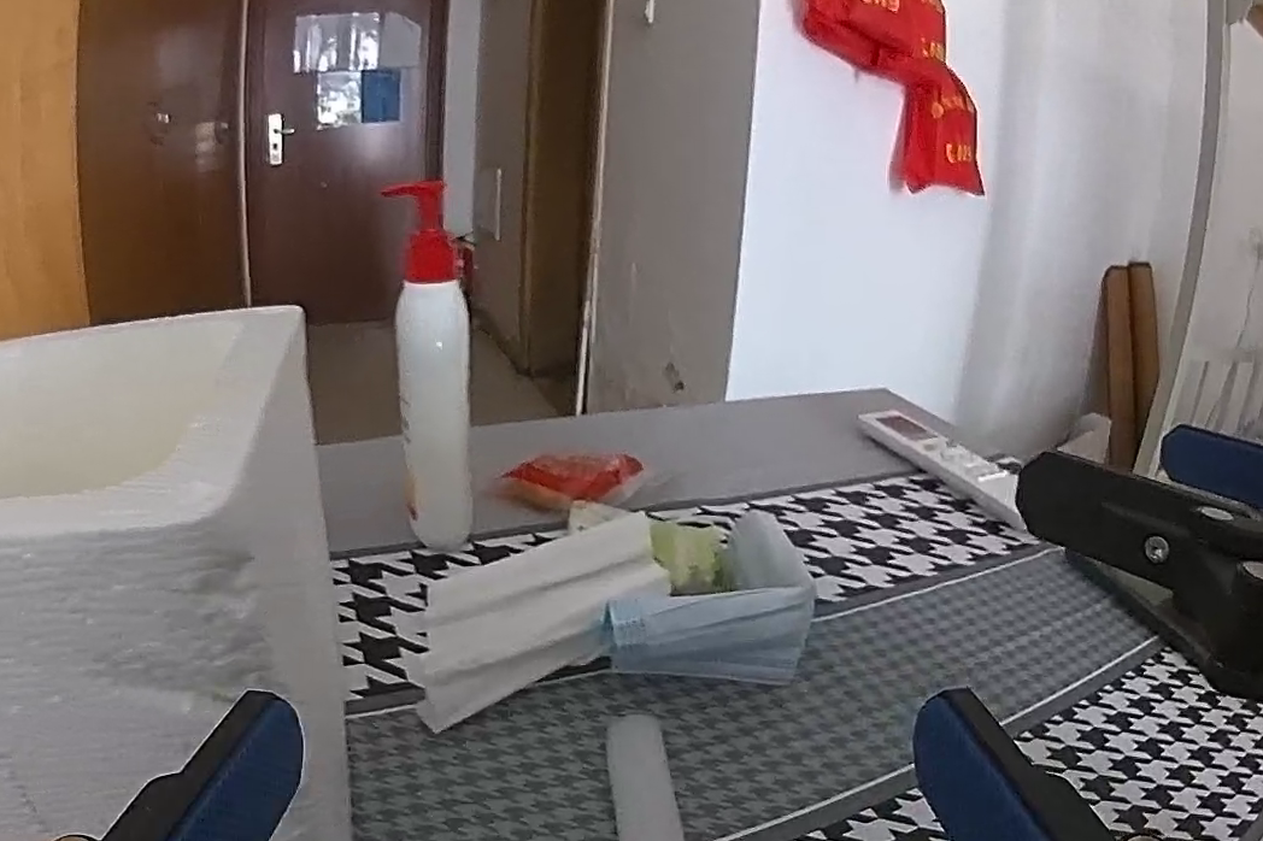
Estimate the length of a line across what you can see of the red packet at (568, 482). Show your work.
Physical size ≈ 8.5 cm
Edges: (500, 484), (635, 481)
Size in pixels = √((635 - 500)² + (484 - 481)²) = 135 px
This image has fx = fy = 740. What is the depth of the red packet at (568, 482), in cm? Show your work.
Depth = focal length · physical size / size in pixels = 740 · 8.5 / 135 = 46.6 cm
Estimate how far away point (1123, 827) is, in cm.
23.1
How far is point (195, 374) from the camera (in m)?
0.246
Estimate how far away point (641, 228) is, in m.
1.840
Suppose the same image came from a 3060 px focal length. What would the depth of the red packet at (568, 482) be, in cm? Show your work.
Depth = focal length · physical size / size in pixels = 3060 · 8.5 / 135 = 192.7 cm
